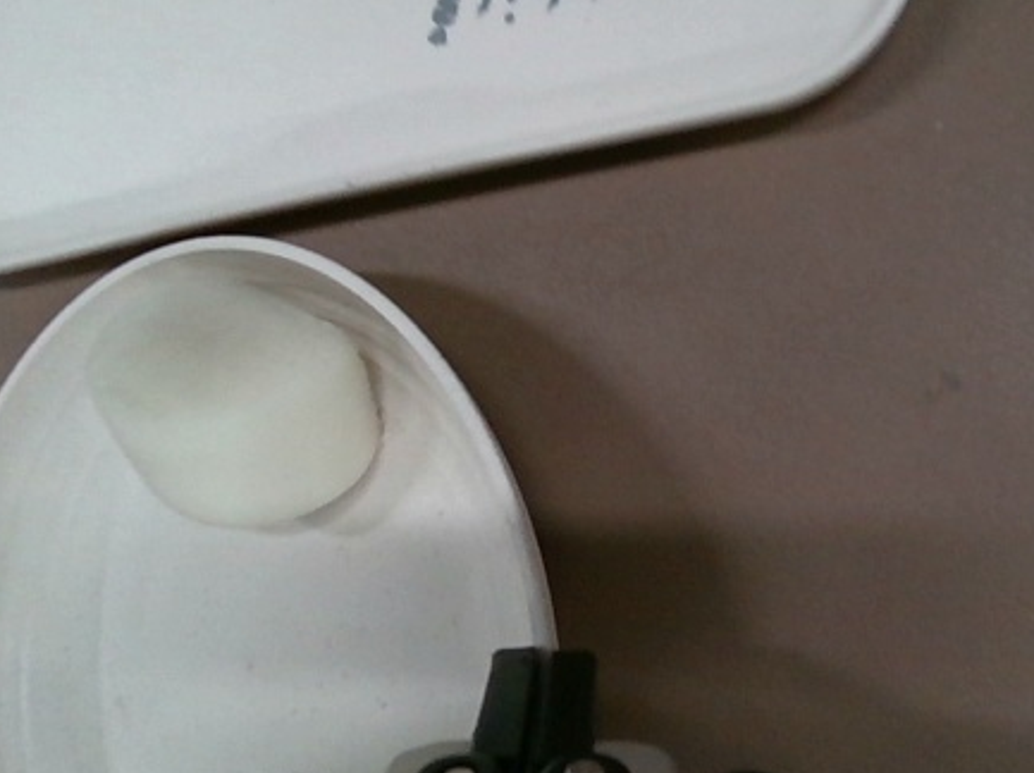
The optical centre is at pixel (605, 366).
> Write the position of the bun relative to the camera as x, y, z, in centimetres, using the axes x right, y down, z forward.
-7.6, 1.1, 18.9
